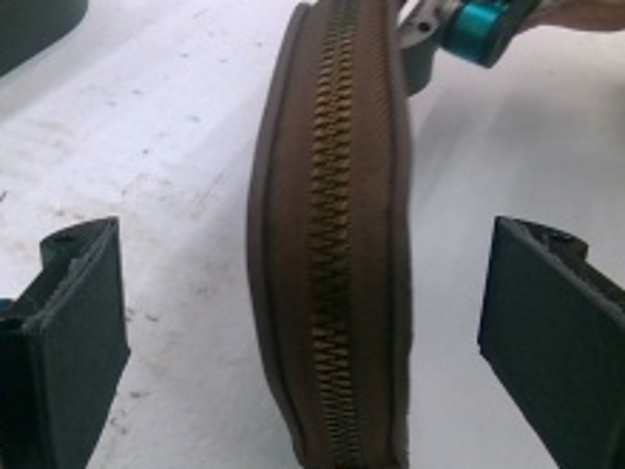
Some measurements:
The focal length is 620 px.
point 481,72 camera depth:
346 mm
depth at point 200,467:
160 mm
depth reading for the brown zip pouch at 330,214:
103 mm
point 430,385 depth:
193 mm
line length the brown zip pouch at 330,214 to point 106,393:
46 mm
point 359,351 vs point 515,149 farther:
point 515,149
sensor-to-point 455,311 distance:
217 mm
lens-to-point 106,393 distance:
94 mm
